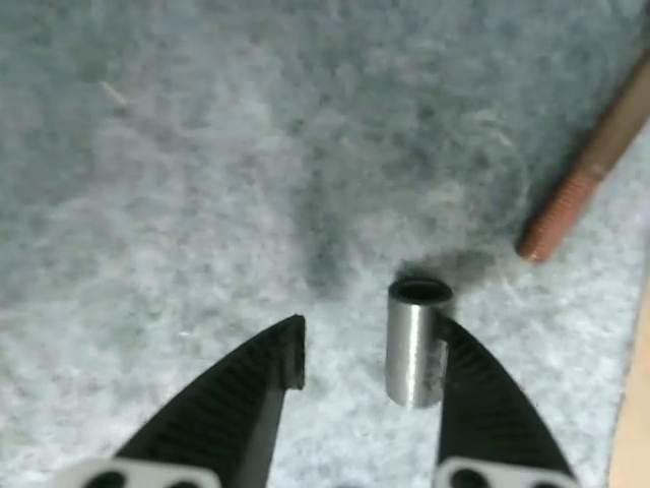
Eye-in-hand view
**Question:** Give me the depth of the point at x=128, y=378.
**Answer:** Around 13.6 cm.

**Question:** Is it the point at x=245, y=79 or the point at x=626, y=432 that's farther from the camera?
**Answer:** The point at x=626, y=432.

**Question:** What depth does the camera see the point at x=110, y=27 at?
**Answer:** Around 10.3 cm.

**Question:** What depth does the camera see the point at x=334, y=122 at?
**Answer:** Around 11.4 cm.

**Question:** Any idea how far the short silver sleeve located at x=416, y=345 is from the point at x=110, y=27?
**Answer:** Around 10.5 cm.

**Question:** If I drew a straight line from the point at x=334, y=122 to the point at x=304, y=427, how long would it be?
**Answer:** Around 9.7 cm.

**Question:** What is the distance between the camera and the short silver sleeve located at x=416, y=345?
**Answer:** Around 12.0 cm.

